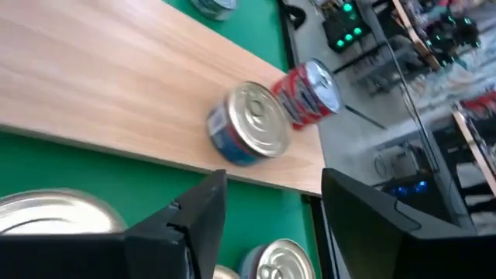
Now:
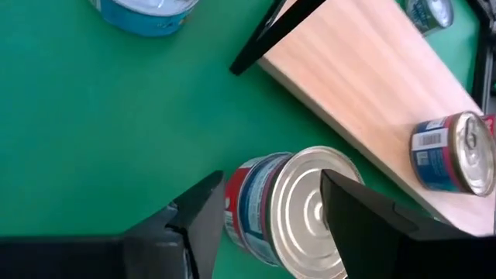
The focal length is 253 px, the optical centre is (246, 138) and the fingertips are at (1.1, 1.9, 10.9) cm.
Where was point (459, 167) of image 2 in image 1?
[245, 138]
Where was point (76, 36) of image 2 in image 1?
out of view
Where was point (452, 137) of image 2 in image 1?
[228, 114]
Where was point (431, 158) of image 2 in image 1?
[224, 138]
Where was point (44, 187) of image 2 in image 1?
out of view
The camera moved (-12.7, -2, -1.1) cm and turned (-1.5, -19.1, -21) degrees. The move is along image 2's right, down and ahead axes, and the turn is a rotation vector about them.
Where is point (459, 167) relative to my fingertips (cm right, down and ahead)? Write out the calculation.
Same point in image 1: (245, 138)
Lens distortion: small
Corrected for the turn = (245, 138) rotated by (1.5, 19.1, 21) degrees = (332, 147)
Shift in x = 332 - 459 = -127 px
Pixels from centre = 332 - 246 = 86 px
Depth = (focal length * move right - pixels from centre * move ahead) / shift = (253 * (-12.7) - 86 * (-1.1)) / (-127) = (-3213.1 - (-94.6)) / (-127) = -3118.5 / (-127) = 24.6 cm
Right of the camera ~ 21.0 cm
Down from the camera ~ 2.9 cm
From the fingertips = (right, down, depth) - fingertips = (21.0, 2.9, 24.6) - (1.1, 1.9, 10.9) = (19.9, 1.0, 13.7) cm
Would the fingertips close on that exact spot? no
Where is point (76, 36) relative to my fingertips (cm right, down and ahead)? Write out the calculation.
Same point in image 1: out of view, so can't triangulate
Estimated depth ~ 17.4 cm
Right of the camera ~ -11.9 cm
Down from the camera ~ -7.2 cm
From the fingertips = (right, down, depth) - fingertips = (-11.9, -7.2, 17.4) - (1.1, 1.9, 10.9) = (-13.0, -9.1, 6.5) cm
Would the fingertips close on that exact spot? no
